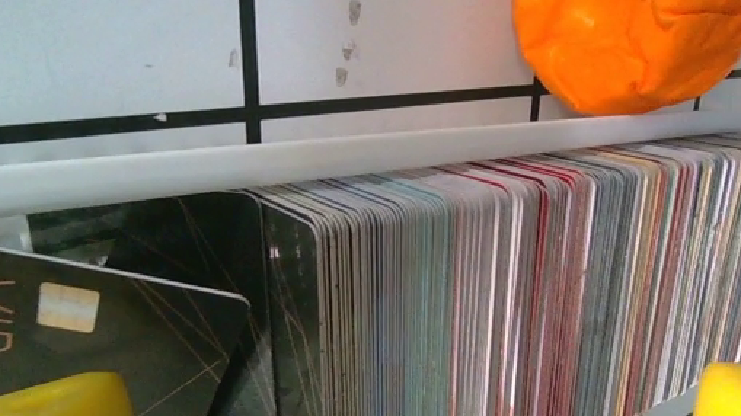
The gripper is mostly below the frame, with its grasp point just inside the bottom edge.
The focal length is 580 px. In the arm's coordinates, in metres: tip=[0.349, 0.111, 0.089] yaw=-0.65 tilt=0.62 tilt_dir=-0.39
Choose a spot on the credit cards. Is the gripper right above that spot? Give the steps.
Credit cards: at (542, 310)
Going straight down, the gripper lands at: (350, 345)
Error right in the image ~ 0.051 m
Error up in the image ~ -0.010 m, ignoring height (the point only appears above the landing spot because of the viewpoint)
Image right, in the arm's axes = (cos(yaw), sin(yaw)) = (cos(-0.65), sin(-0.65)) = (0.796, -0.605)
Image up, in the arm's axes = (-sin(yaw), cos(yaw)) = (0.605, 0.796)
Move = error right * image right + error up * image up = 0.051 * (0.796, -0.605) + (-0.010) * (0.605, 0.796) = (0.035, -0.039) m
New position = tip + move = (0.349, 0.111) + (0.035, -0.039) = (0.384, 0.072) m
Distance to move = sqrt(0.035**2 + (-0.039)**2) = 0.052 m
Lined up (within 0.02 m)? 0.052 >= 0.02, so no
